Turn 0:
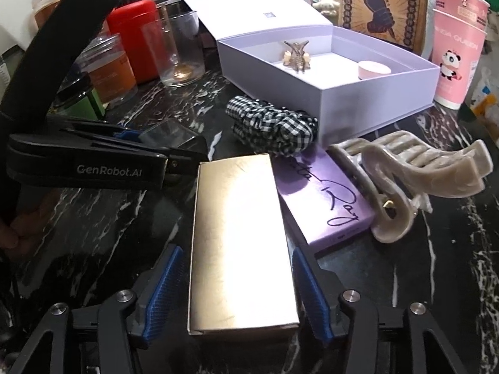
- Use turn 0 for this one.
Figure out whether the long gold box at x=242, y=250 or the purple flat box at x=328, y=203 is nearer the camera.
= long gold box
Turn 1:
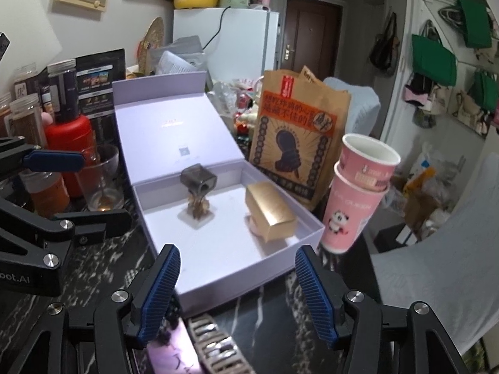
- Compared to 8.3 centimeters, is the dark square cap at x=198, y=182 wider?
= nope
